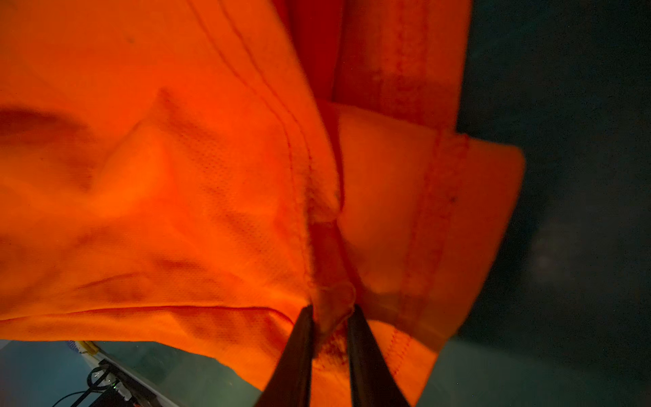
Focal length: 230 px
Please report the distance between the lens and the cloth at pixel (213, 192).
(A) 5 centimeters
(B) 8 centimeters
(B)
How far apart sideways are the gripper tips and the cloth at pixel (213, 192), and in what direction?
(A) left by 4 centimeters
(B) right by 4 centimeters
(A)
Tool frame: the cloth at pixel (213, 192)'s up/down offset from the tool axis?
(A) up by 5 centimeters
(B) down by 5 centimeters
(A)
